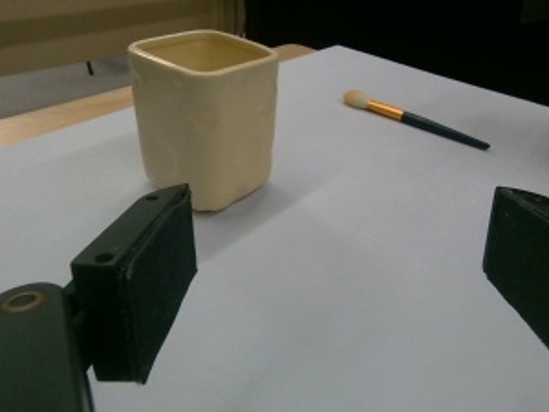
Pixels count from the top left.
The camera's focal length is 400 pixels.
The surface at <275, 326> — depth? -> 23 centimetres.
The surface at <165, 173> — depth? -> 30 centimetres.
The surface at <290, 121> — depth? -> 45 centimetres.
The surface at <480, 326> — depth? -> 24 centimetres.
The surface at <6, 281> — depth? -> 25 centimetres.
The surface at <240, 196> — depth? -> 32 centimetres.
